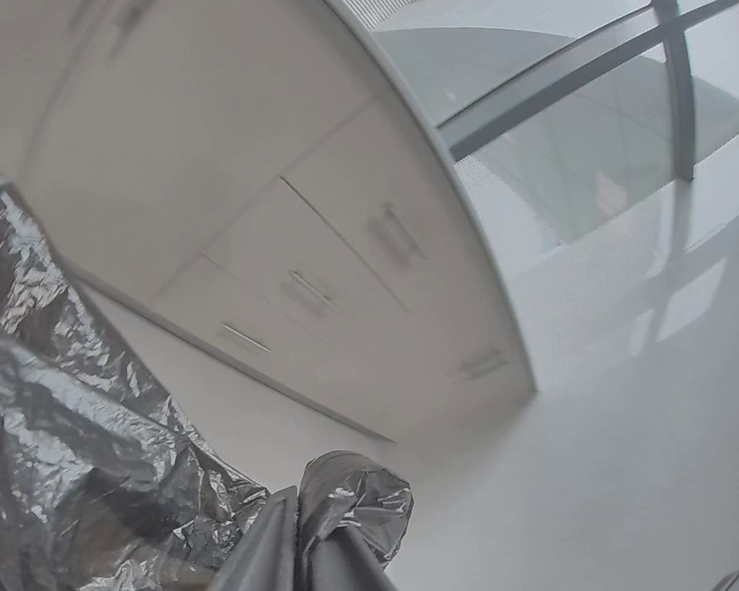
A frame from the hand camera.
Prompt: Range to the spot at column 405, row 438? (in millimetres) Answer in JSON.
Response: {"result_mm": 1409}

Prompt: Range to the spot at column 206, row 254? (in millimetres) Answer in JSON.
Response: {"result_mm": 559}

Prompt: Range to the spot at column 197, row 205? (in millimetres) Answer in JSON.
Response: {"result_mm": 486}

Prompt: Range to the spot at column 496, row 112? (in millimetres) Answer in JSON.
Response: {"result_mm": 900}

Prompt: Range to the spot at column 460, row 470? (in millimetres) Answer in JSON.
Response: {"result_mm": 1199}

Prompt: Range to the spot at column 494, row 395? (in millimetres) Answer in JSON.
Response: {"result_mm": 1226}

